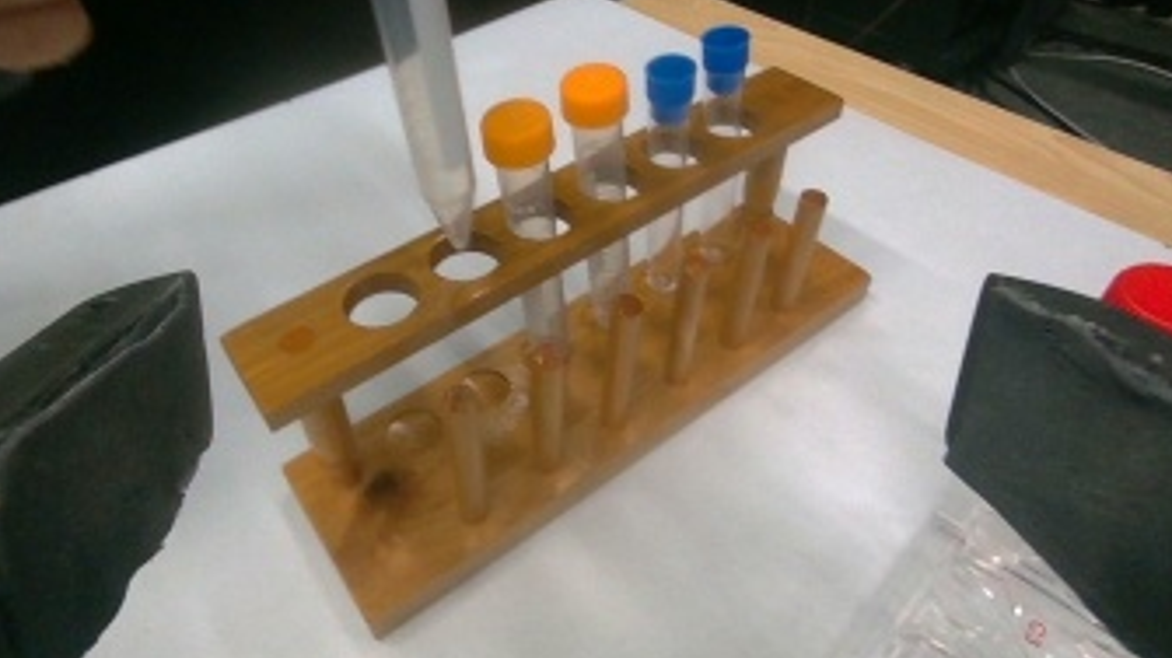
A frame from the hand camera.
Operator: If the arm must stay on the far side of the orange cap @ 519,120 from the red cap @ 1166,295, which side of the orange cap @ 519,120 should it be on, right or left?
Robot: left
Operator: To shift the view from the red cap @ 1166,295 toward the orange cap @ 519,120, should the camera pan right or left?
Robot: left
